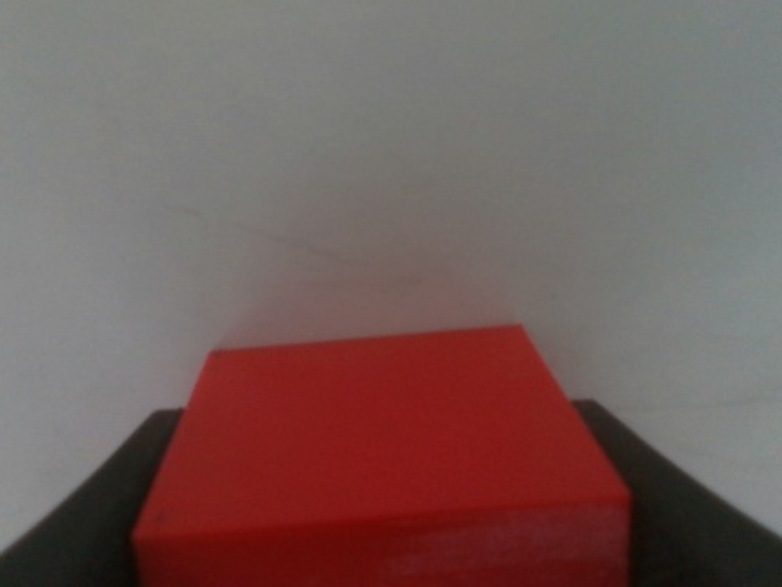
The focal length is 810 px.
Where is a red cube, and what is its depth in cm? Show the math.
Pixel: (385, 460)
Edge pixels: (165, 456), (602, 456)
Size in the image = 602 - 165 = 437 px
Physical size ≈ 5.3 cm
Depth = focal length · physical size / size in the image = 810 · 5.3 / 437 = 9.8 cm
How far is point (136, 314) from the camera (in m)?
0.125
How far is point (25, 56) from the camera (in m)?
0.115
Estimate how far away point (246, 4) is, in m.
0.114
